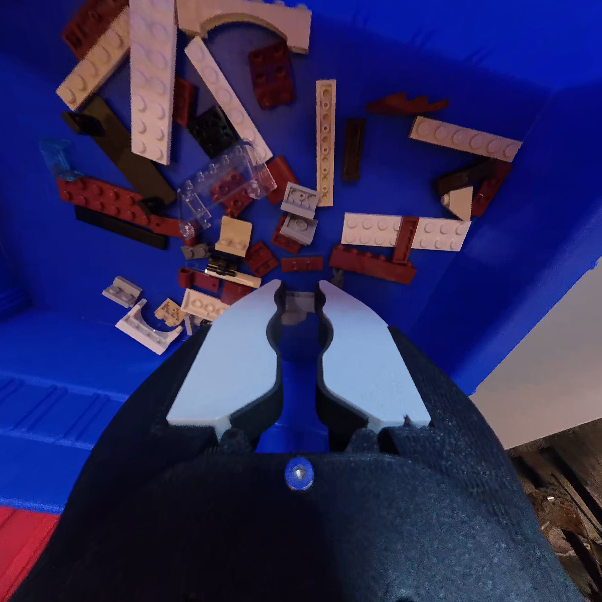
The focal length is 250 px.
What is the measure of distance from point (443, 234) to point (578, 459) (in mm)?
2303

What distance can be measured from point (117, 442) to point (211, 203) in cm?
11.1

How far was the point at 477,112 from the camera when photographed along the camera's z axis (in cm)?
10.7

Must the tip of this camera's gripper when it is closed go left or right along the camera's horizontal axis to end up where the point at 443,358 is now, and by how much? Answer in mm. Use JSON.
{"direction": "right", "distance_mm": 77}

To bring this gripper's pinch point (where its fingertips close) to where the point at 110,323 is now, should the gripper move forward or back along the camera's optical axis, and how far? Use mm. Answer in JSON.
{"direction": "forward", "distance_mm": 36}

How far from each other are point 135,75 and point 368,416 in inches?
5.96

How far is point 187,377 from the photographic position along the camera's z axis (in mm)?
74

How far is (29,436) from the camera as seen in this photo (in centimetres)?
12.4

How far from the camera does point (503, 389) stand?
19.8 cm

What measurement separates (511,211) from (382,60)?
0.08 metres

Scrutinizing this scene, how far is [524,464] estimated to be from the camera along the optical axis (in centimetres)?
153.6

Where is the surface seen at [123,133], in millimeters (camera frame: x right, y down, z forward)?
(-82, -77, 117)

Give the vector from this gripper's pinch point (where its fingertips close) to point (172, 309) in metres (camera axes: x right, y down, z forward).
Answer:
(-0.084, 0.014, 0.023)

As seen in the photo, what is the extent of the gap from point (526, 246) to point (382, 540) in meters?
0.12

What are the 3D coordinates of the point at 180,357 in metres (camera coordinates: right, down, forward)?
(-0.038, 0.018, 0.080)

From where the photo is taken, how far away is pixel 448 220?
12.9 cm

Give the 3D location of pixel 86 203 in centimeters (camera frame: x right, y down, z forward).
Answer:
(-11.4, -5.2, 13.4)

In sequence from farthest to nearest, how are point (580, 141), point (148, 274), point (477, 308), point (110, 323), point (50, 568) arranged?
point (110, 323) > point (148, 274) > point (477, 308) > point (580, 141) > point (50, 568)

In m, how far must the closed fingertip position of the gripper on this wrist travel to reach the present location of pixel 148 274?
0.10

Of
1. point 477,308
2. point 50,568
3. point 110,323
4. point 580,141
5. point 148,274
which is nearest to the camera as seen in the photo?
point 50,568

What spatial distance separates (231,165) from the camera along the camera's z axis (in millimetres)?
119

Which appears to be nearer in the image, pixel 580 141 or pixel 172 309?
pixel 580 141

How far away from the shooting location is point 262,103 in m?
0.10

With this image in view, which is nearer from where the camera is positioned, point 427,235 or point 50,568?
point 50,568

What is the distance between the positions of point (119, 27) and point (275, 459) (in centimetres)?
15.9

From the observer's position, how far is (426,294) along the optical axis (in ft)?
0.51

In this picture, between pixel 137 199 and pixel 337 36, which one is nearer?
pixel 337 36
